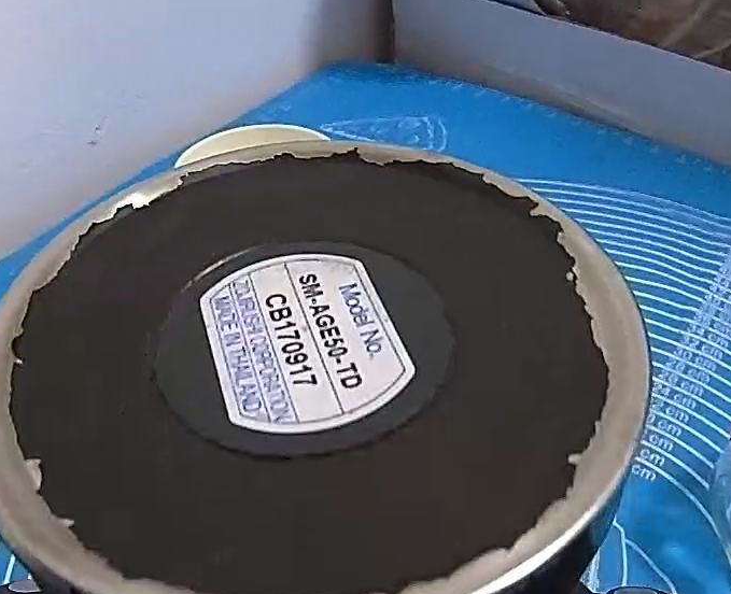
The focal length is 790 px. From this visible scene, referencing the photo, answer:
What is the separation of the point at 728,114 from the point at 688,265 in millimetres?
137

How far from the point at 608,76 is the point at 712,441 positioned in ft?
0.973

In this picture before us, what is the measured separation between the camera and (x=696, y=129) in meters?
0.496

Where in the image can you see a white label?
(305, 359)

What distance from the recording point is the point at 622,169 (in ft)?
1.605

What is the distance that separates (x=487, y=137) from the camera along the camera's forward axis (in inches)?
20.51

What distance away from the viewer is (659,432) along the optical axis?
1.038ft

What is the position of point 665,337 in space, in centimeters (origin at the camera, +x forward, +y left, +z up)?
(36.3, -14.2, -1.7)

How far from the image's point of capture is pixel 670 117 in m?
0.504

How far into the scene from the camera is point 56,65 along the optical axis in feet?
1.411

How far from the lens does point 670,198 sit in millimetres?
461

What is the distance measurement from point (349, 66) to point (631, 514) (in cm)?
44.3

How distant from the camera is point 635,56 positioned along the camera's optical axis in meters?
0.498

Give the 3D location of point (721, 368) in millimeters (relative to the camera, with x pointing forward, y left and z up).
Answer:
(346, -165, -30)
